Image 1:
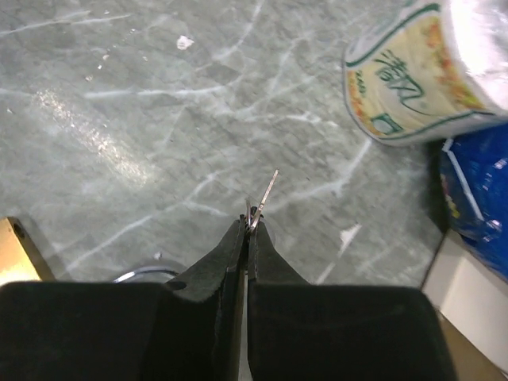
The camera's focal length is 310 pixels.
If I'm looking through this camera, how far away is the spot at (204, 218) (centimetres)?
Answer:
19.8 centimetres
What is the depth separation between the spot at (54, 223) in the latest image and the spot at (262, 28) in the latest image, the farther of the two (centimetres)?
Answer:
4.8 centimetres
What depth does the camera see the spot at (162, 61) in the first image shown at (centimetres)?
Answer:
19.4 centimetres
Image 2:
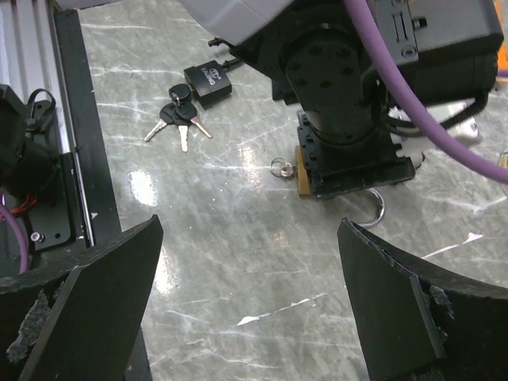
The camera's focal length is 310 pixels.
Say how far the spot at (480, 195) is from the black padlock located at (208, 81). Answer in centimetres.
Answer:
39.1 centimetres
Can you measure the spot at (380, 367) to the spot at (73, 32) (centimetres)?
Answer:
57.1 centimetres
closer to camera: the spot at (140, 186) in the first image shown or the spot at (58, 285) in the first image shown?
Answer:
The spot at (58, 285) in the first image shown
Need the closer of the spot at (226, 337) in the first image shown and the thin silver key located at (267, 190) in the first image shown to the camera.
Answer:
The spot at (226, 337) in the first image shown
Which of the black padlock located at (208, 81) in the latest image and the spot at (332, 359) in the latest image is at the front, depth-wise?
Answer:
The spot at (332, 359) in the latest image
